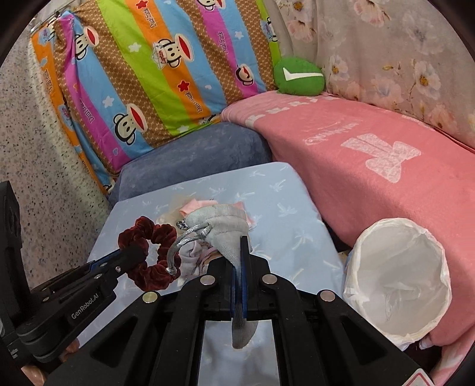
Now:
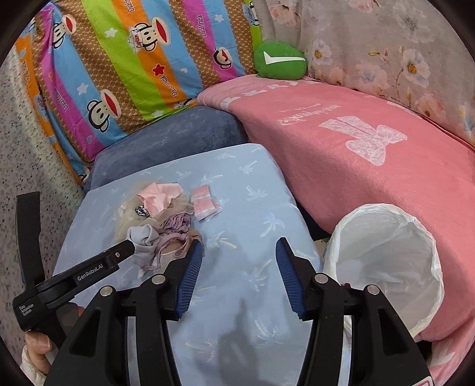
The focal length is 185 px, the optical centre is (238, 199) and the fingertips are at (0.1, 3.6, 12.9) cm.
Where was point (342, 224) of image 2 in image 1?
[362, 237]
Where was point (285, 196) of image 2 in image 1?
[312, 213]
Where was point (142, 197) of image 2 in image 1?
[184, 212]
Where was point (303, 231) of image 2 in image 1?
[329, 244]
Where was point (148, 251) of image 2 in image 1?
[191, 262]
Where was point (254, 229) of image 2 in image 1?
[286, 243]
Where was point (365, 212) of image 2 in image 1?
[382, 226]
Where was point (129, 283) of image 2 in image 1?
[171, 289]
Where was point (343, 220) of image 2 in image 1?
[363, 234]
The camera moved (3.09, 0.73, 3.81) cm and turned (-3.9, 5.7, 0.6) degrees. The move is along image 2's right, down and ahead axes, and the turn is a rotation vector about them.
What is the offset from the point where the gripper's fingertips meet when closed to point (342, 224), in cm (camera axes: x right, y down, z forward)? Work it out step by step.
Match in image 1: (362, 237)
Lens distortion: too large to triangulate
Estimated depth ≈ 26.0 cm
Right of the camera ≈ 16.6 cm
Down from the camera ≈ 3.9 cm
Offset = (right, down, depth) - fingertips = (16.6, 3.9, 26.0) - (0.1, 3.6, 12.9) = (16.5, 0.3, 13.1) cm
If I closed now, would that point be between the fingertips? no
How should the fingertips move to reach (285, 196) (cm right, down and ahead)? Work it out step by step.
Match in image 1: (312, 213)
Lens distortion: small
With the camera's turn undone = (312, 213) rotated by (3.9, -5.7, -0.6) degrees = (291, 199)
Disparity in x = 291 - 285 = 6 px, too small to triangulate
Estimated depth ≈ 34.9 cm
Right of the camera = (x - centre x) * depth / focal length = (285 - 238) * 34.9 / 185 = 8.9 cm
Down from the camera = (y - centre y) * depth / focal length = (196 - 199) * 34.9 / 185 = -0.6 cm
Offset = (right, down, depth) - fingertips = (8.9, -0.6, 34.9) - (0.1, 3.6, 12.9) = (8.8, -4.2, 22.0) cm
If I closed now, would that point be between the fingertips? no
